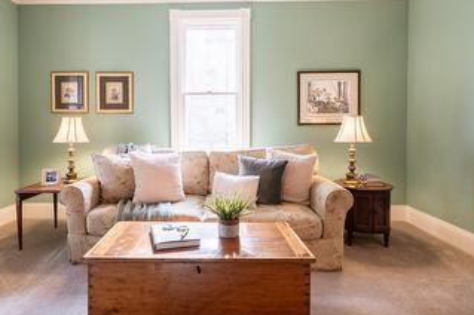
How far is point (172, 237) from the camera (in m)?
1.945
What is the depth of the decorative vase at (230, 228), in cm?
199.2
